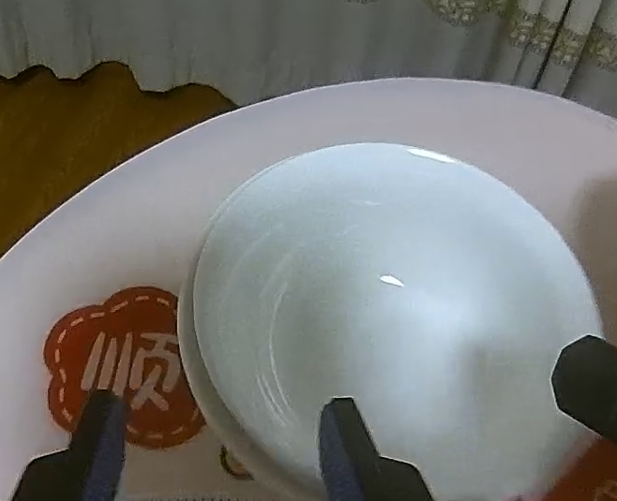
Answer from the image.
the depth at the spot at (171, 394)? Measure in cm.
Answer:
Looks like 22.1 centimetres.
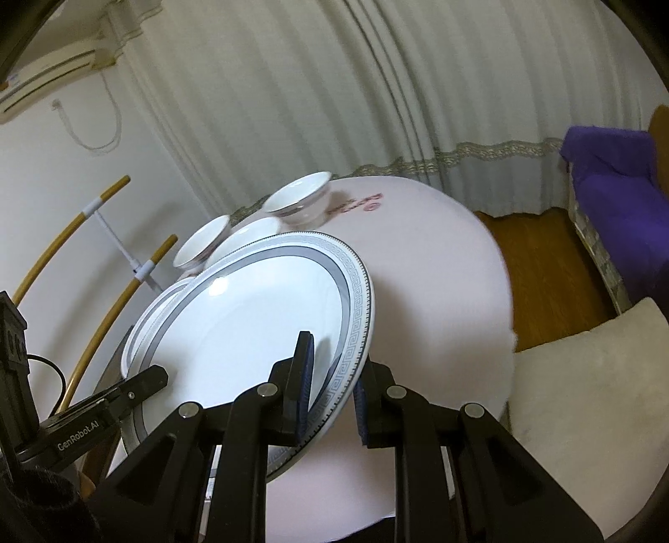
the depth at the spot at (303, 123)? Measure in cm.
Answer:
Looks like 110.1 centimetres.
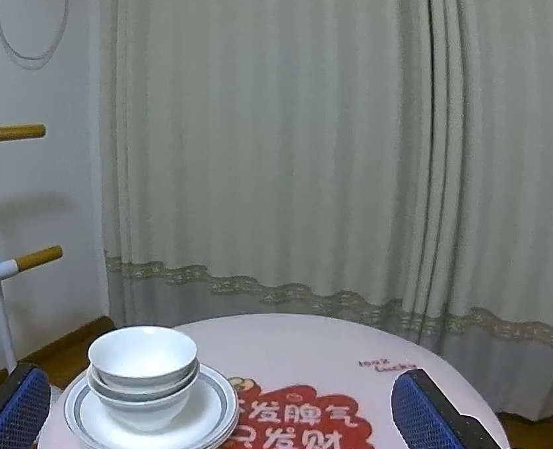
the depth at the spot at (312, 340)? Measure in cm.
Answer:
Looks like 55.1 centimetres.
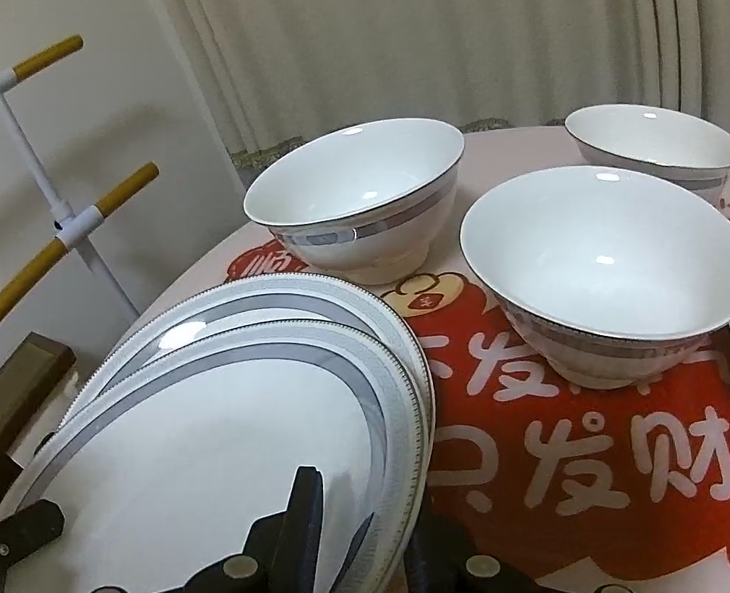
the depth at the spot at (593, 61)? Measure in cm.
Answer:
Looks like 85.7 centimetres.
